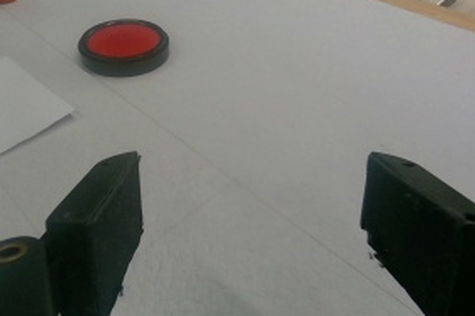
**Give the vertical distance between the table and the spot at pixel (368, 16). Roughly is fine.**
Its height is 0 centimetres.

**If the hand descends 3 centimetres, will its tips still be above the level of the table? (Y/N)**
Y

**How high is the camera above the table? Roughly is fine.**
It's 15 centimetres up.

